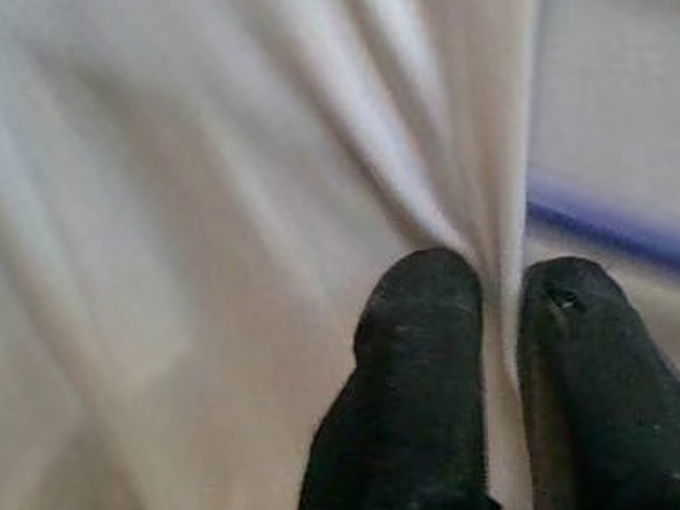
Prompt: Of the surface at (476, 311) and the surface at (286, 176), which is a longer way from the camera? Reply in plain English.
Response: In this photo, of the surface at (476, 311) and the surface at (286, 176), the more distant one is the surface at (286, 176).

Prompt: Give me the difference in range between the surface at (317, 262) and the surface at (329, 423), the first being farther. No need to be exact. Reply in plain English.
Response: From the viewpoint, the surface at (317, 262) is farther than the surface at (329, 423) by approximately 2 inches.

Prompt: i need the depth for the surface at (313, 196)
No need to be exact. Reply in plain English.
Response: The z-distance from the camera to the surface at (313, 196) is 5 inches.

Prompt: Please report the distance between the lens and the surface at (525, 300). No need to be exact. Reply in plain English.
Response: The surface at (525, 300) appears at a camera distance of 4 inches.

